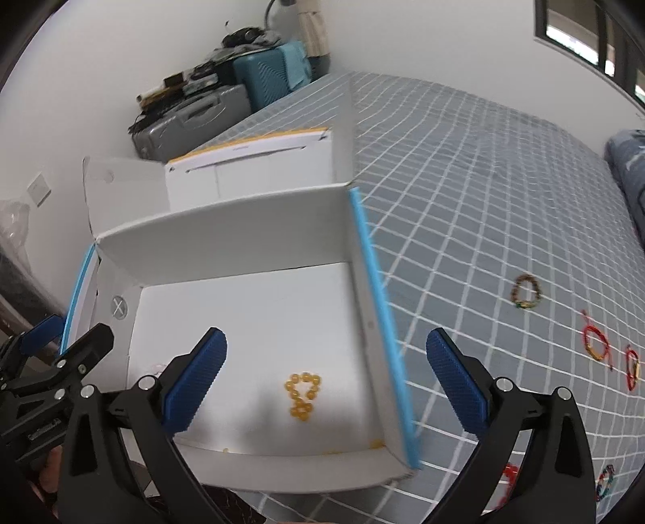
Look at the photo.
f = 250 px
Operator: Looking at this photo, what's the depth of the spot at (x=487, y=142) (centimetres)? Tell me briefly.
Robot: The depth at the spot at (x=487, y=142) is 57.8cm.
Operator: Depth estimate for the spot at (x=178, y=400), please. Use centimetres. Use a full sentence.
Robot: The z-distance from the camera to the spot at (x=178, y=400) is 6.1cm.
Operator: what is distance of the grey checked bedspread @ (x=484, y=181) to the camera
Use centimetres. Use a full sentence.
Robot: Measured from the camera, the grey checked bedspread @ (x=484, y=181) is 45.1cm away.
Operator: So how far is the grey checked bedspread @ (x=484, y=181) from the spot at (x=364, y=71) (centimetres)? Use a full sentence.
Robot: In the real scene, the grey checked bedspread @ (x=484, y=181) and the spot at (x=364, y=71) are separated by 92.1cm, point to point.
